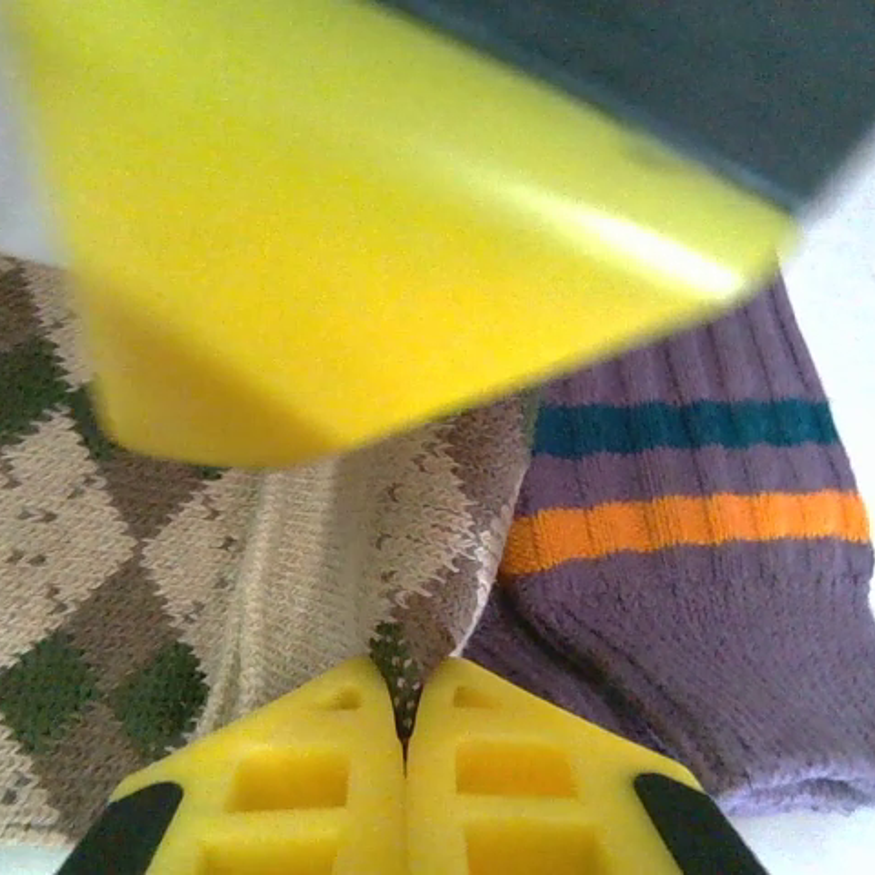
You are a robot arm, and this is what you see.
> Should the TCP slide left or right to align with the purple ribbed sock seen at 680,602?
Right.
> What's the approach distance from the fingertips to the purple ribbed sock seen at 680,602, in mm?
About 30 mm.
